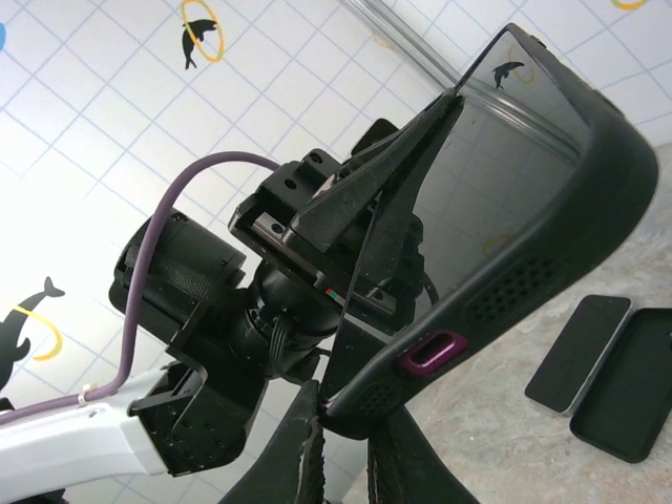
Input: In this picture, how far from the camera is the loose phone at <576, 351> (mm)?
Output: Approx. 448mm
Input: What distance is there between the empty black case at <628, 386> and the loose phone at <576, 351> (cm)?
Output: Approx. 7.3cm
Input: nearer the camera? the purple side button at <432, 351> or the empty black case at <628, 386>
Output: The purple side button
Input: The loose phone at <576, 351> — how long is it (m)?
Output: Approx. 0.144m
